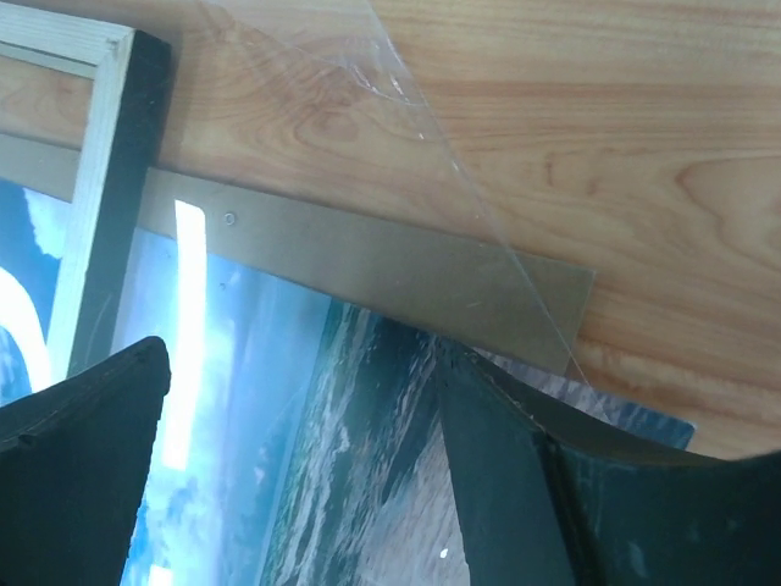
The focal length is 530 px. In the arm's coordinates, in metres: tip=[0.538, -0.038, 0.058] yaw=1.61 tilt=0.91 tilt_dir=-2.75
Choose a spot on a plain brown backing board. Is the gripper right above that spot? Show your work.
Plain brown backing board: pixel (391, 263)
Spot straight below the gripper: (340, 337)
Error right in the picture ≈ 0.018 m
Error up in the picture ≈ 0.025 m
Picture right, in the arm's axes = (cos(yaw), sin(yaw)) = (cos(1.61), sin(1.61)) = (-0.039, 0.999)
Picture up, in the arm's axes = (-sin(yaw), cos(yaw)) = (-0.999, -0.039)
Move = error right · picture right + error up · picture up = 0.018 · (-0.039, 0.999) + 0.025 · (-0.999, -0.039) = (-0.026, 0.017) m
New position = tip + move = (0.538, -0.038) + (-0.026, 0.017) = (0.512, -0.021) m
Distance to move = √((-0.026)² + 0.017²) = 0.031 m
Lined up (within 0.02 m)? 0.031 ≥ 0.02, so no
